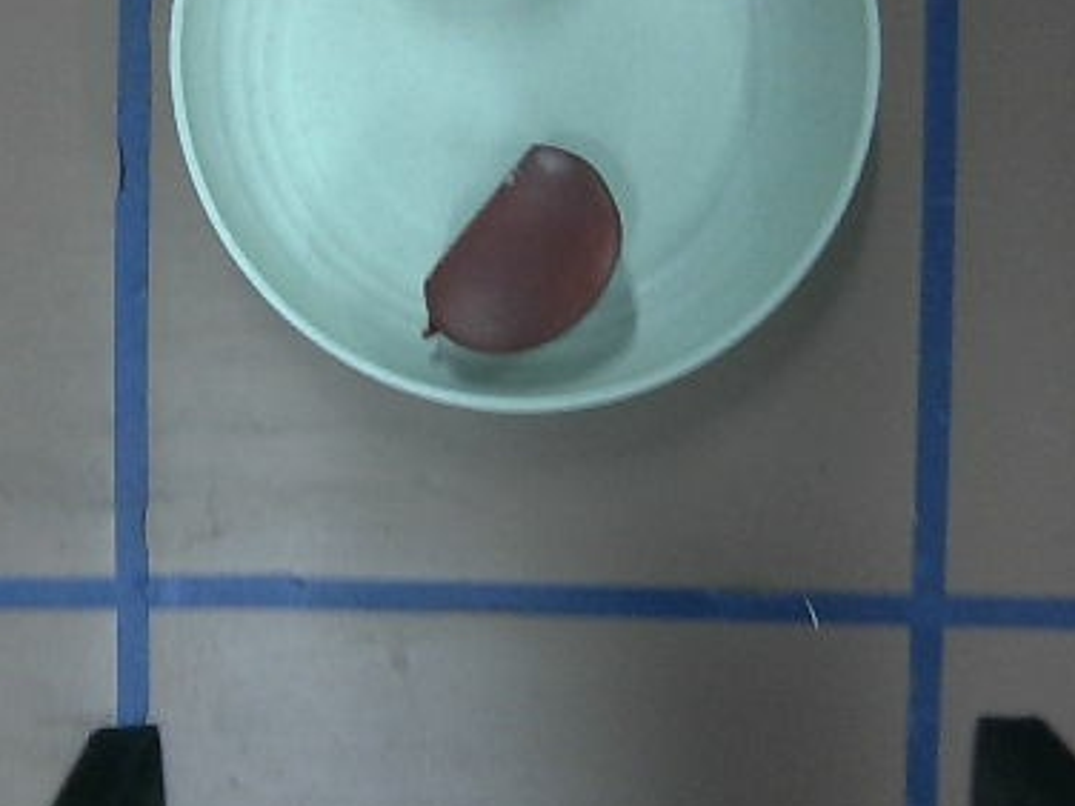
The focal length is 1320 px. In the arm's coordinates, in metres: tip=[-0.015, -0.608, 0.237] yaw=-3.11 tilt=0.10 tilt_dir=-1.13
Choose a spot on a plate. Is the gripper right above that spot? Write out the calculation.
Plate: at (673, 30)
Going straight down, the gripper lands at: (529, 455)
Error right in the image: about 0.043 m
Error up in the image: about 0.128 m
Image right, in the arm's axes = (cos(yaw), sin(yaw)) = (cos(-3.11), sin(-3.11)) = (-1.000, -0.032)
Image up, in the arm's axes = (-sin(yaw), cos(yaw)) = (0.032, -1.000)
Move = error right * image right + error up * image up = 0.043 * (-1.000, -0.032) + 0.128 * (0.032, -1.000) = (-0.039, -0.129) m
Goal = tip + move = (-0.015, -0.608) + (-0.039, -0.129) = (-0.054, -0.737) m
Length of the move = sqrt((-0.039)^2 + (-0.129)^2) = 0.135 m
Lined up (within 0.02 m)? 0.135 >= 0.02, so no
